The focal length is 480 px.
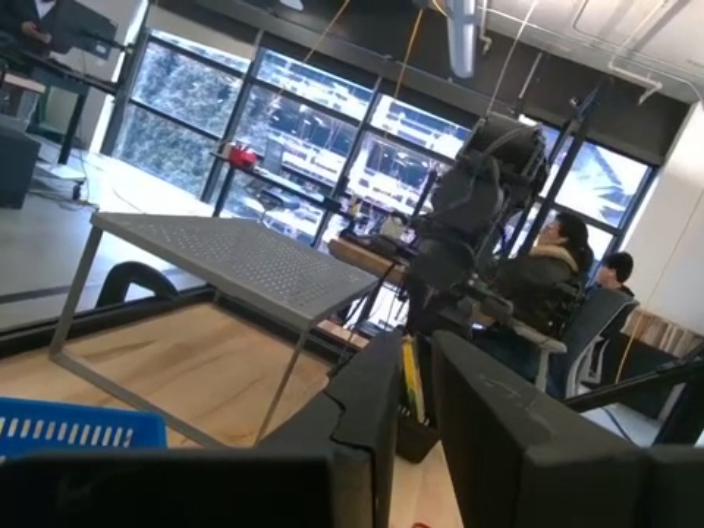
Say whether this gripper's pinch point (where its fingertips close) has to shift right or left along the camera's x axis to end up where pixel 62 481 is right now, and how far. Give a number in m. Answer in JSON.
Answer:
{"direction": "left", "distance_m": 0.037}

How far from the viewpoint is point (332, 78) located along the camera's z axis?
422.4 cm

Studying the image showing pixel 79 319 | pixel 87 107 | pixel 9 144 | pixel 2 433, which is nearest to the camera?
pixel 2 433

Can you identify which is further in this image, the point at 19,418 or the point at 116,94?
the point at 116,94

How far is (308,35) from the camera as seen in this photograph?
4234mm

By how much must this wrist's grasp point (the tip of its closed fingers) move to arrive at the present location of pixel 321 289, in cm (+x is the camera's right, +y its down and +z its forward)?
(-4.7, 0.8, 40.7)

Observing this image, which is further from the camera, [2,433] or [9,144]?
[9,144]

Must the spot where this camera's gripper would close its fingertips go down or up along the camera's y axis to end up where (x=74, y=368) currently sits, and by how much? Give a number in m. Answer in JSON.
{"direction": "down", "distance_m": 0.082}

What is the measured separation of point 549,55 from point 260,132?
2591mm

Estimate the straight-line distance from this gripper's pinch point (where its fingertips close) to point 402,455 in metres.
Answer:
0.490

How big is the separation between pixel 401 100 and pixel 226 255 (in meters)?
3.938

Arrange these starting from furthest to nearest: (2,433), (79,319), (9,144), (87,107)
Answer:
1. (87,107)
2. (9,144)
3. (79,319)
4. (2,433)

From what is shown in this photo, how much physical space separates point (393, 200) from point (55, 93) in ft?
9.913

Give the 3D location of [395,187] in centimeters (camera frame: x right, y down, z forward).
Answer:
(38.8, -68.2, 420.8)

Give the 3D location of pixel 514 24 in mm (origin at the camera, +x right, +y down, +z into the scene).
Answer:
(1297, -1918, 3728)

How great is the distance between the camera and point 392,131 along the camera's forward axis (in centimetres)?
416.4

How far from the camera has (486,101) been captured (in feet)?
13.096

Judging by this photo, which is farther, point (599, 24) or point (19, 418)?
point (599, 24)

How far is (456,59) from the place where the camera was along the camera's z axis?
12.439ft

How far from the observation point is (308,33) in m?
4.233

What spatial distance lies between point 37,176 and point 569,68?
4.491 metres

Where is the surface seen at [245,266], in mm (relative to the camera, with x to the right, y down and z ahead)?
(-107, 2, 486)

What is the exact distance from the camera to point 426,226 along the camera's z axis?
47.8 centimetres

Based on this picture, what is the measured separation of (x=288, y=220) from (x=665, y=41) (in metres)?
3.228

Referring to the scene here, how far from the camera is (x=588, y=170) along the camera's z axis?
392.4 cm

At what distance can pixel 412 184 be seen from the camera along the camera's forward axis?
417.3 centimetres

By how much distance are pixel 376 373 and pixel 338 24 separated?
4.611 m
